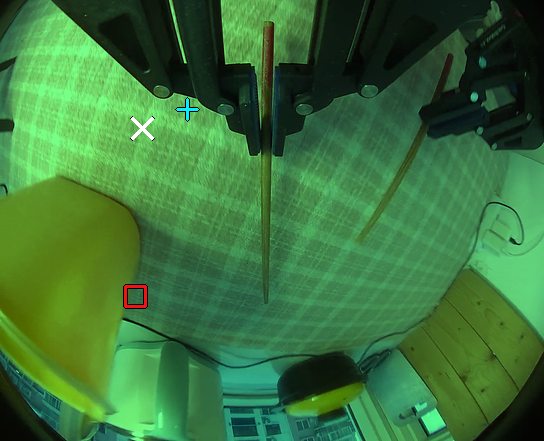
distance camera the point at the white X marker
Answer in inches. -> I'd estimate 4.7 in.
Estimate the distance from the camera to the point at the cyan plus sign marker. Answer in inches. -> I'd estimate 4.8 in.
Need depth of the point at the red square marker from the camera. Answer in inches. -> The depth is 6.6 in.
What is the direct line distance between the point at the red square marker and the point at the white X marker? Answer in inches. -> It comes to 6.5 in.
